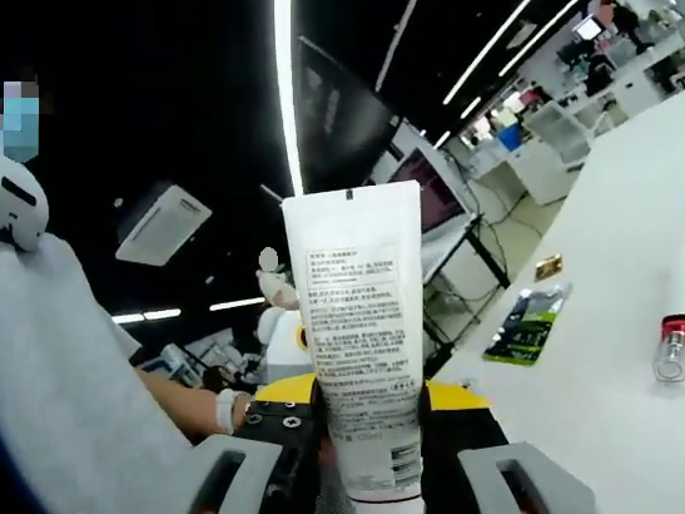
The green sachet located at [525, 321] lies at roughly 33.1 centimeters from the camera.
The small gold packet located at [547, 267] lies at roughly 38.6 centimeters from the camera.
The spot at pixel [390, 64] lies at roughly 276.7 centimeters from the camera.
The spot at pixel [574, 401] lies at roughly 15.7 centimeters from the camera.
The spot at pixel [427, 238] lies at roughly 81.2 centimeters from the camera.
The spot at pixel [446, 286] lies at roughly 190.6 centimeters from the camera.
